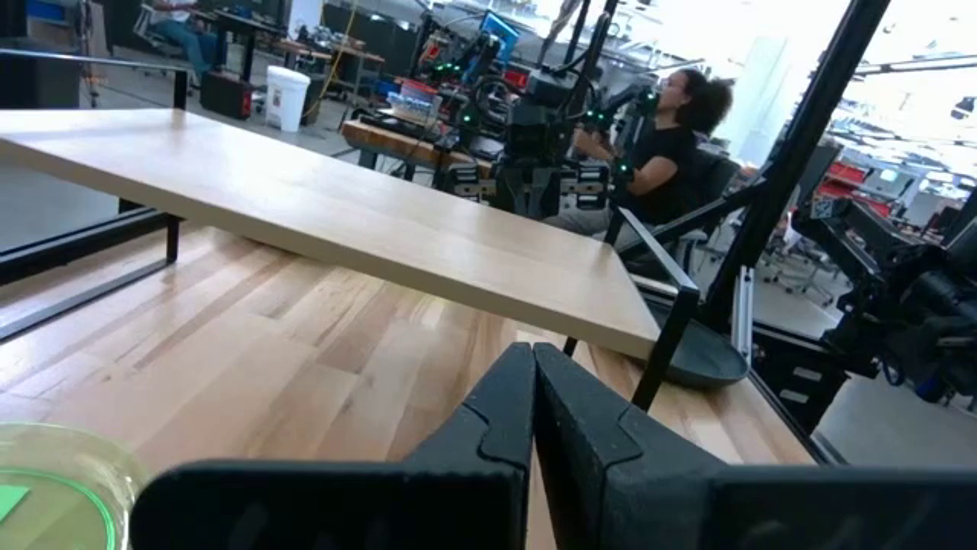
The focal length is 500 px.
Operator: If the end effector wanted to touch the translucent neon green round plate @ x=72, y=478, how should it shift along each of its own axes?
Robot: Left: 230 mm, down: 129 mm and forward: 107 mm.
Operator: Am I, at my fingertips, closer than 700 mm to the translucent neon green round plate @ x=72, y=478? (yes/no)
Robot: Yes.
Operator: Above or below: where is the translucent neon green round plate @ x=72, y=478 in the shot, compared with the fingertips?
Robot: Below.
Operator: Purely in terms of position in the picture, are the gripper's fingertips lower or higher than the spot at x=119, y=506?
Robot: Higher.
